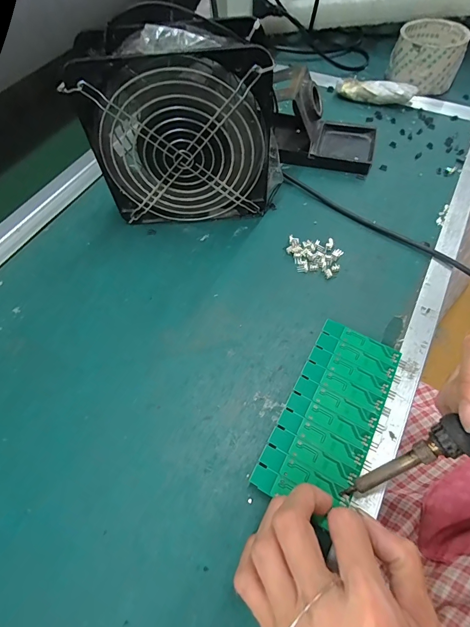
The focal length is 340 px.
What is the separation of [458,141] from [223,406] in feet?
1.37

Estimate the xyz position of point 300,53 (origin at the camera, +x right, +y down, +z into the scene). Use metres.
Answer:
(0.098, -0.387, 0.510)

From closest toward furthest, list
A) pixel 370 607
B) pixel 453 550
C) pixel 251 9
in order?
pixel 370 607 < pixel 453 550 < pixel 251 9

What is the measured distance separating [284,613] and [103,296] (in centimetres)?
26.5

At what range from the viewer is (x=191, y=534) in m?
0.21

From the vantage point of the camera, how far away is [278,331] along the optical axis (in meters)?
0.29

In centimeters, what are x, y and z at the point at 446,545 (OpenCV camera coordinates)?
(20.3, 22.4, 32.3)

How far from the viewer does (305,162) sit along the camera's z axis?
39.3cm

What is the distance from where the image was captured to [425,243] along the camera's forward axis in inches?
12.86

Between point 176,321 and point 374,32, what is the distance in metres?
0.58

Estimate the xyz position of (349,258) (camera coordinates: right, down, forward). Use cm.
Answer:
(11.0, -5.3, 32.8)

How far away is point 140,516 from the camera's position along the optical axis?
0.727 feet

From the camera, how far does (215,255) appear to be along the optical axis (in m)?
0.33

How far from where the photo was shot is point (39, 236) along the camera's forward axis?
1.175 ft

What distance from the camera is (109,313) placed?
0.994 feet

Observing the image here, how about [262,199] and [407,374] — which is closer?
[407,374]

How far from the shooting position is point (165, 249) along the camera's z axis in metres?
0.34

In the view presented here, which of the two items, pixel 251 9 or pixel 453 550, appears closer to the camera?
pixel 453 550

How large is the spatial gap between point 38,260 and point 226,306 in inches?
7.77

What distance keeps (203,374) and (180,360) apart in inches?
0.89

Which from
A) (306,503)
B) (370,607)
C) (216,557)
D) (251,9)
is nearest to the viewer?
(370,607)

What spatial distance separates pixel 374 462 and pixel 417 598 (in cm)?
7.4
